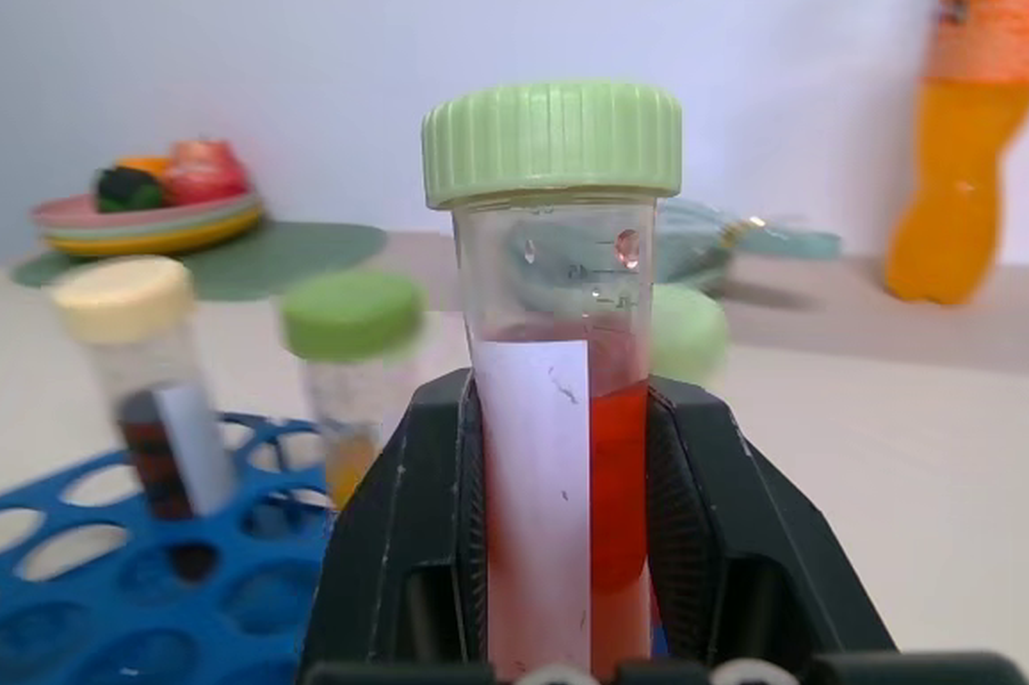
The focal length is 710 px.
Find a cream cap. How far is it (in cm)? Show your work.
Position in the image: (127, 299)
Opposite edges: (63, 320), (188, 279)
Span in pixels = √((188 − 63)² + (320 − 279)²) = 132 px
Physical span ≈ 3.2 cm
Distance from the camera = focal length × physical span ÷ span in pixels = 710 × 3.2 ÷ 132 = 17.2 cm
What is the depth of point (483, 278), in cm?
8.8
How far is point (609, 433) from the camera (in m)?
0.089
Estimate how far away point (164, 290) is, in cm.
18.0
